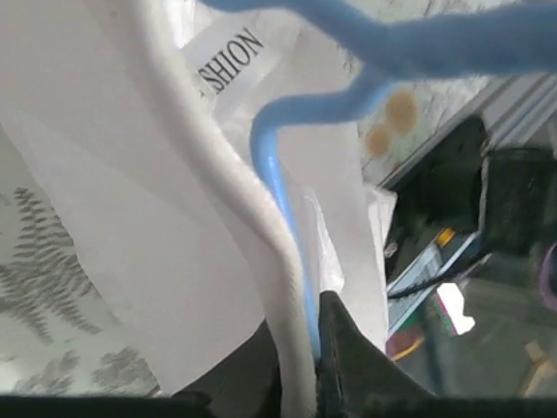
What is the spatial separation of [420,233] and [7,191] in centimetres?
34.1

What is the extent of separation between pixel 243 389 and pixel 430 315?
47.7cm

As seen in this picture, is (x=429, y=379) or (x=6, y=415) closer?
(x=6, y=415)

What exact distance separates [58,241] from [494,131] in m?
0.446

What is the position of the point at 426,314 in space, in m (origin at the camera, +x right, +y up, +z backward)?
(0.150, -0.107, -0.513)

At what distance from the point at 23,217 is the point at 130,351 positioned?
0.360ft

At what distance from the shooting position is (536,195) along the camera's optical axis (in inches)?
14.64

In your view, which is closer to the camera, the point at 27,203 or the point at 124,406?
the point at 124,406

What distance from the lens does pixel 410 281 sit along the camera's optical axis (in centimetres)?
49.6

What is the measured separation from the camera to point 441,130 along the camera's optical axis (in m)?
0.507

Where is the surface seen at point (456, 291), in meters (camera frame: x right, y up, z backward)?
(0.189, -0.088, -0.538)

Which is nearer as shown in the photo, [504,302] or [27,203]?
[27,203]

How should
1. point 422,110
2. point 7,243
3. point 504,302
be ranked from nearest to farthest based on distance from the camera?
point 7,243
point 422,110
point 504,302

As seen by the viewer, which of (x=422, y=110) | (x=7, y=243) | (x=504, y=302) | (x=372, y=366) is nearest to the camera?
(x=372, y=366)

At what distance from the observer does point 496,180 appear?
392 millimetres

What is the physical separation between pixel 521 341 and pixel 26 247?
0.561 m

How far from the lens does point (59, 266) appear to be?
32.2cm

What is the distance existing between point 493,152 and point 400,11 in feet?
0.515

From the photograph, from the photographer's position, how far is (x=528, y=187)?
1.231ft

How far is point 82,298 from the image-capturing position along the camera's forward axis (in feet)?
1.085

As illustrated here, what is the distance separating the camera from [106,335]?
0.340 m

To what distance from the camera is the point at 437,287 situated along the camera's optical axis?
51.8 centimetres

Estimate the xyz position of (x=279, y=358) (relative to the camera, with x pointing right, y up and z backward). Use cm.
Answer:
(0.0, -2.6, -9.0)
